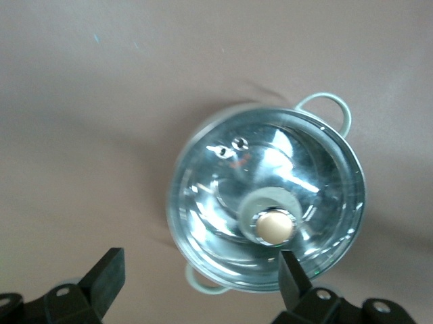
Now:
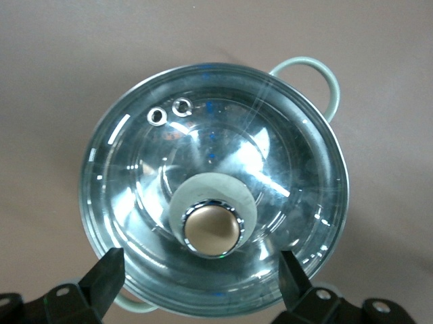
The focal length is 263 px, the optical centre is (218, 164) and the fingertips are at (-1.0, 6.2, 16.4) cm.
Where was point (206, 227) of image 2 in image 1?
[271, 226]
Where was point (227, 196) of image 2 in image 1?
[280, 202]
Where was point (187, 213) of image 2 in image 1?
[254, 219]
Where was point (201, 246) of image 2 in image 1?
[268, 239]
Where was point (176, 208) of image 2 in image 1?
[245, 215]
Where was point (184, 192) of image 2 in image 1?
[249, 204]
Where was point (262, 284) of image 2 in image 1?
[310, 260]
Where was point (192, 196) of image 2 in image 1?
[256, 207]
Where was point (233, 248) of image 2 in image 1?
[290, 237]
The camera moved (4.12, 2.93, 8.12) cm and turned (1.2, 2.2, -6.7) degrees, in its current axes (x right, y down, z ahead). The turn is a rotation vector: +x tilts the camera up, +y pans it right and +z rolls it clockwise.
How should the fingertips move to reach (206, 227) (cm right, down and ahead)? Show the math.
In image 1: (271, 226)
Lens distortion: small
With the camera's turn undone = (271, 226) rotated by (-1.2, -2.2, 6.7) degrees = (253, 237)
Disparity in x = 253 - 206 = 47 px
Pixels from centre = 253 - 218 = 35 px
Depth = (focal length · move right - pixels from centre · move ahead) / disparity = (263 · 4.12 - 35 · 8.12) / 47 = (1083.56 - 284.2) / 47 = 799.36 / 47 = 17.0 cm
Right of the camera = (x - centre x) · depth / focal length = (206 - 218) · 17.0 / 263 = -0.8 cm
Down from the camera = (y - centre y) · depth / focal length = (227 - 164) · 17.0 / 263 = 4.1 cm
Offset = (right, down, depth) - fingertips = (-0.8, 4.1, 17.0) - (-1.0, 6.2, 16.4) = (0.2, -2.1, 0.6) cm
Between the fingers? no
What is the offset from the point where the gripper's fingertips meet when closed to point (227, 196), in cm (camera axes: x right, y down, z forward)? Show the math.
In image 1: (280, 202)
Lens distortion: small
With the camera's turn undone = (280, 202) rotated by (-1.2, -2.2, 6.7) degrees = (265, 214)
Disparity in x = 265 - 227 = 38 px
Pixels from centre = 265 - 218 = 47 px
Depth = (focal length · move right - pixels from centre · move ahead) / disparity = (263 · 4.12 - 47 · 8.12) / 38 = (1083.56 - 381.64) / 38 = 701.92 / 38 = 18.5 cm
Right of the camera = (x - centre x) · depth / focal length = (227 - 218) · 18.5 / 263 = 0.6 cm
Down from the camera = (y - centre y) · depth / focal length = (196 - 164) · 18.5 / 263 = 2.3 cm
Offset = (right, down, depth) - fingertips = (0.6, 2.3, 18.5) - (-1.0, 6.2, 16.4) = (1.6, -3.9, 2.1) cm
Between the fingers? no
